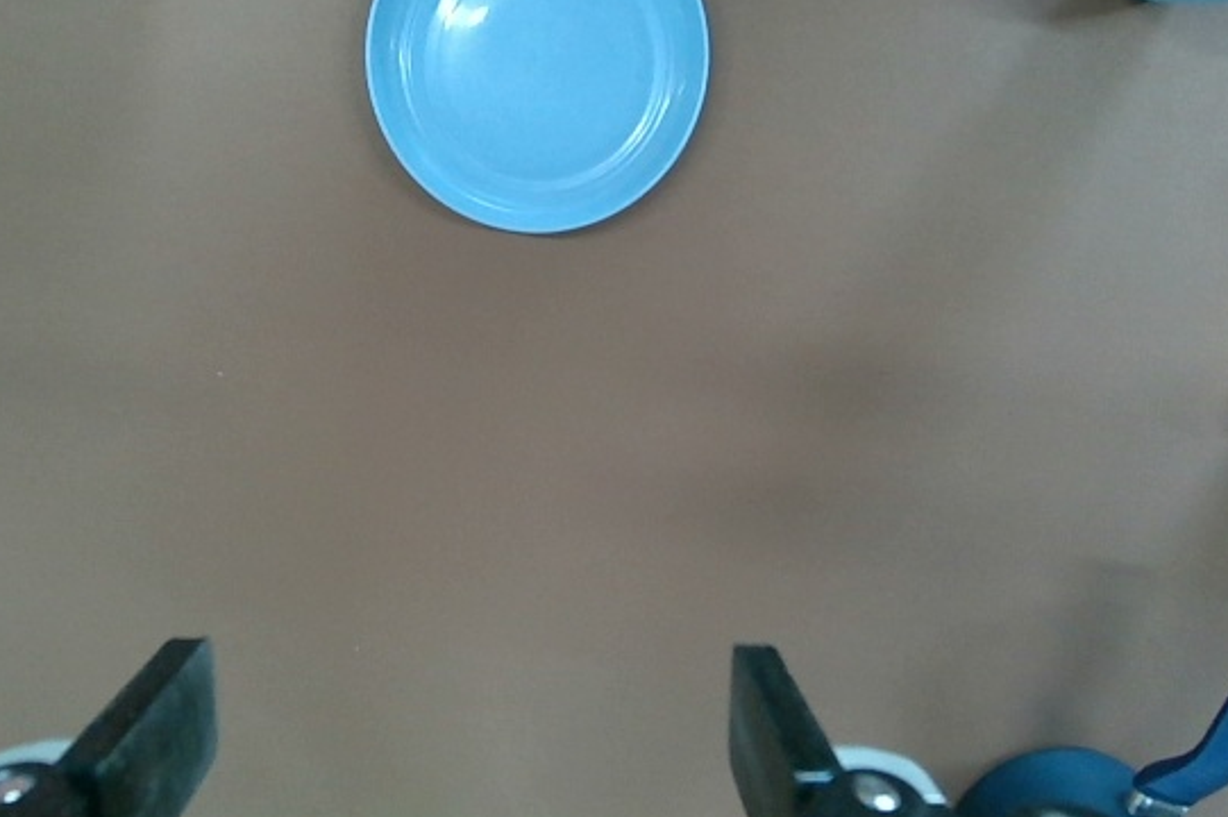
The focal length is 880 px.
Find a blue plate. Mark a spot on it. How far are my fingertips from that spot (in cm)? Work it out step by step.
Where the fingertips would meet: pixel (481, 666), depth ≈ 16.4 cm
Blue plate: pixel (536, 30), depth ≈ 52.4 cm
Forward = object depth - fingertip depth = 52.4 - 16.4 = 36.0 cm
Right of the fingertips ≈ 0.9 cm
Down from the fingertips ≈ -24.8 cm
Distance = sqrt(forward^2 + right^2 + down^2) = sqrt(36.0^2 + 0.9^2 + (-24.8)^2) = 43.7 cm
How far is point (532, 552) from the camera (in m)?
0.609
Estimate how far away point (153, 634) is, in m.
0.631
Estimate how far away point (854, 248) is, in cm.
55.5
